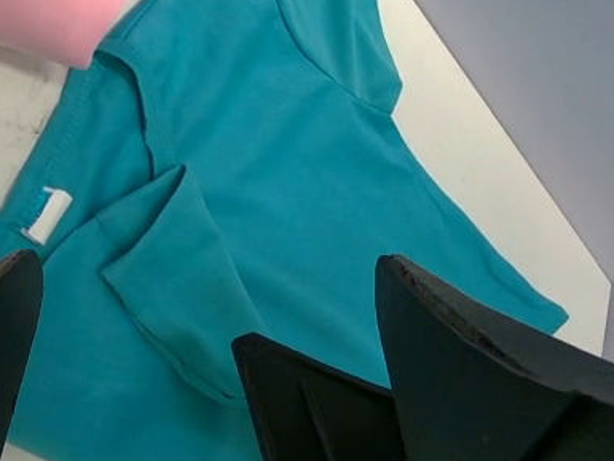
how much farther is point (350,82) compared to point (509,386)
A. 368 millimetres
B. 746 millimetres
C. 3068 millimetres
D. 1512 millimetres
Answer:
A
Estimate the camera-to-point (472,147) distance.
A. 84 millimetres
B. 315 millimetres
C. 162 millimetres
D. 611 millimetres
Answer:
D
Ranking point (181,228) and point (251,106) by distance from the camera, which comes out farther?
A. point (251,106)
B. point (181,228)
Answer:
A
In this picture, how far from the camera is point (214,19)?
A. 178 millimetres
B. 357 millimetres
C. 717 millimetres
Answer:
B
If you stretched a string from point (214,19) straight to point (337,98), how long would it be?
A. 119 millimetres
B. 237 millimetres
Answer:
A
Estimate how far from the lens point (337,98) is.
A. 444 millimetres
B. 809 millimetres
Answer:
A
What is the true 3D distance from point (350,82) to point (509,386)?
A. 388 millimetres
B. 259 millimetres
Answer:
A
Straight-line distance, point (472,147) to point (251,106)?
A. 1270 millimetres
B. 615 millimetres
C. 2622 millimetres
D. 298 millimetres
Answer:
D
